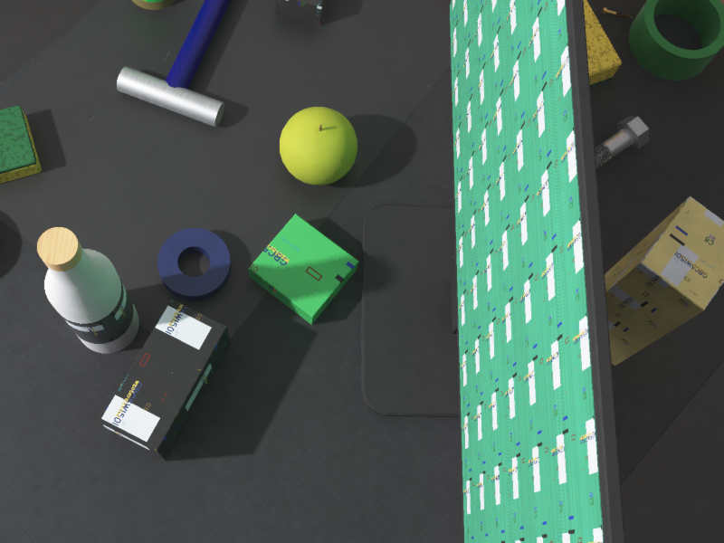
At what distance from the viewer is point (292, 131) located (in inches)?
37.17

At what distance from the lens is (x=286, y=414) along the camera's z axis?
92.4 centimetres

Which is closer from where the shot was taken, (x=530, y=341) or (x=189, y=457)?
(x=530, y=341)

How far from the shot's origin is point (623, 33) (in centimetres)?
109.1

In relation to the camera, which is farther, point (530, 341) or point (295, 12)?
point (295, 12)

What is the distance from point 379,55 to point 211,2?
0.626 feet

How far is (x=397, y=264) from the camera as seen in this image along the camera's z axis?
97.0 cm

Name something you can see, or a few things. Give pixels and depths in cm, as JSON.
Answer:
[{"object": "box", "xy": [303, 269], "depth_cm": 93.9}, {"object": "bolt", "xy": [623, 138], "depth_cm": 102.1}]

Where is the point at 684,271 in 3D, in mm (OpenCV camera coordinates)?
(263, 0, 776)

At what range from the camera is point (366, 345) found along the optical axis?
0.942 m

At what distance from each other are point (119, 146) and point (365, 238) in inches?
10.82

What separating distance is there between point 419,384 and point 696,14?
0.540m

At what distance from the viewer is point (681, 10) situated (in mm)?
1093

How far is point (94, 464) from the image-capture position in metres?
0.893

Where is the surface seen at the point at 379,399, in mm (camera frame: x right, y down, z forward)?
(17, 125, 926)

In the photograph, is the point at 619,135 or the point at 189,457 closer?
the point at 189,457

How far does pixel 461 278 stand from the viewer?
862 millimetres

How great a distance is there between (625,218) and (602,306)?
1.808 ft
